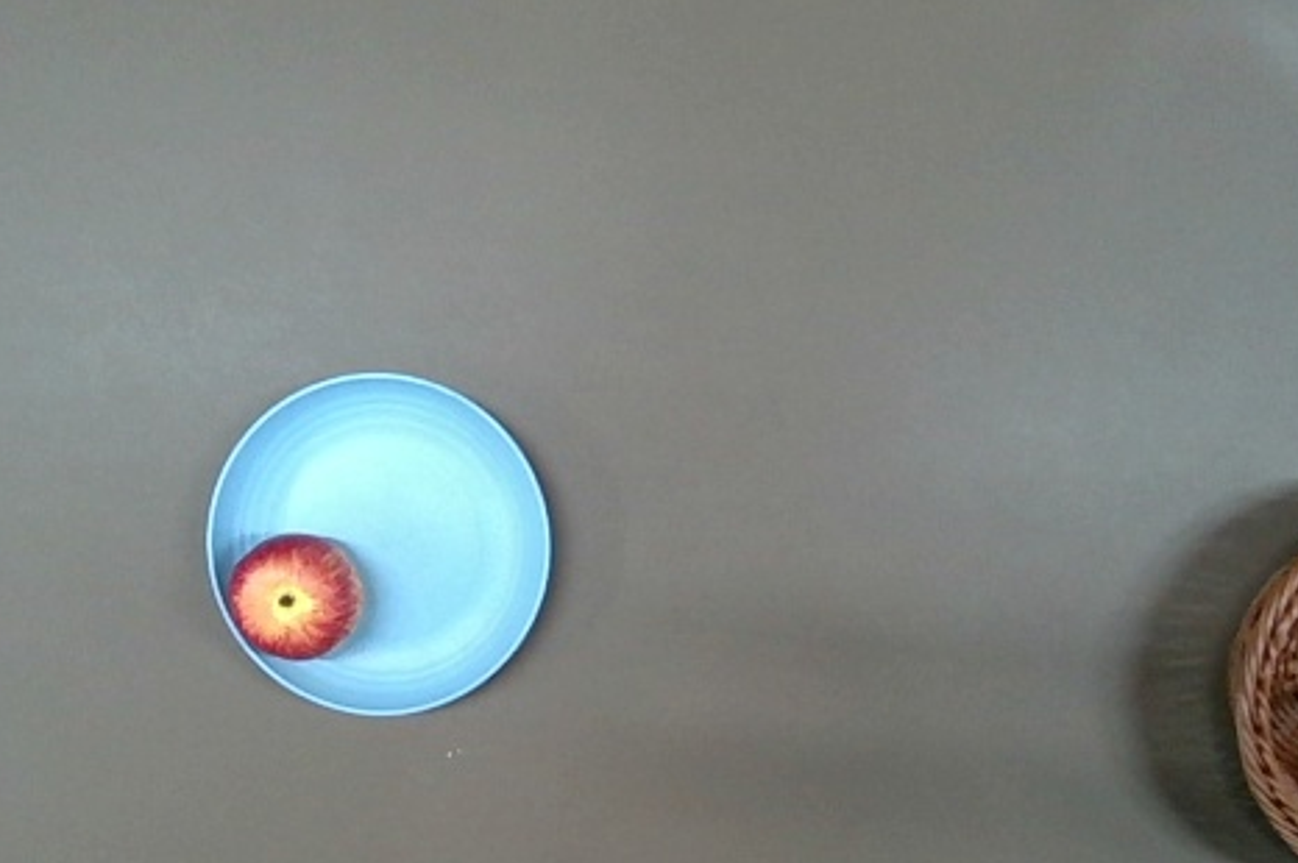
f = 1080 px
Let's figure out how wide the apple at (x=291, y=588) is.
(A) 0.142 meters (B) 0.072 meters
B
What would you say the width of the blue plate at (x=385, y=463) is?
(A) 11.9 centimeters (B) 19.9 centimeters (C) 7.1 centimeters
B
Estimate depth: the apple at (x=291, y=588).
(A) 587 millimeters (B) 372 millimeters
A
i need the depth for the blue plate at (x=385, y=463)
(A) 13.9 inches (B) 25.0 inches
B
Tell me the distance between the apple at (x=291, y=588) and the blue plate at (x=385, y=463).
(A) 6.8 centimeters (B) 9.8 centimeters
B
